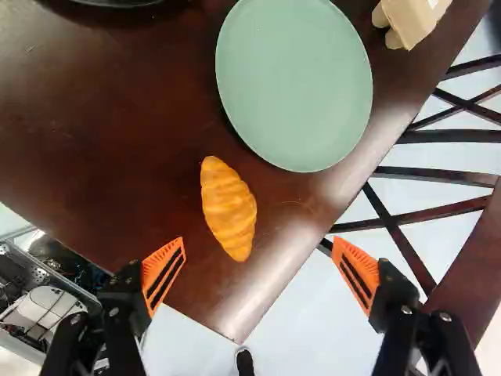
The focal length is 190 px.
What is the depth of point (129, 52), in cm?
20.8
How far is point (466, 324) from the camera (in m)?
0.29
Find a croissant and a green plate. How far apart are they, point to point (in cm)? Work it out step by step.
Croissant: pixel (228, 203), depth ≈ 22.0 cm
Green plate: pixel (294, 77), depth ≈ 27.2 cm
Offset across the image ≈ 20.2 cm
Depth offset = 27.2 - 22.0 = 5.2 cm
Distance = √(offset across the image² + depth offset²) = √(20.2² + 5.2²) = 20.9 cm
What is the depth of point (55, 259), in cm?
71.4
